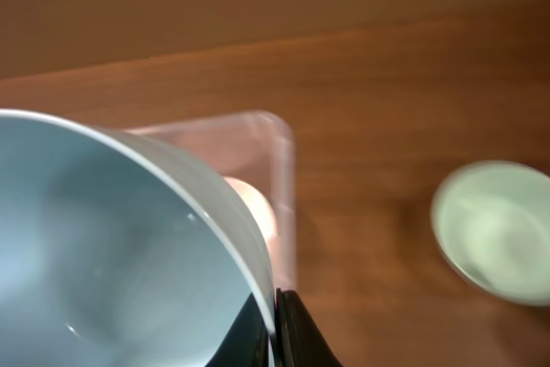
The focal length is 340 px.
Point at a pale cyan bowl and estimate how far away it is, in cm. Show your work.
Position in the image: (510, 221)
Endpoints: (488, 290), (545, 175)
Apparent size = sqrt((545 - 488)^2 + (290 - 175)^2) = 128 px
Physical size: about 11.5 cm
Distance = focal length * physical size / apparent size = 340 * 11.5 / 128 = 30.5 cm
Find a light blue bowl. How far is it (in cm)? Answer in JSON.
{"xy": [98, 282], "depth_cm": 13.5}
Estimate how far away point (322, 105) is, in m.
0.44
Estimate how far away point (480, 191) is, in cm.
34.0
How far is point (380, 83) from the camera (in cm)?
44.1
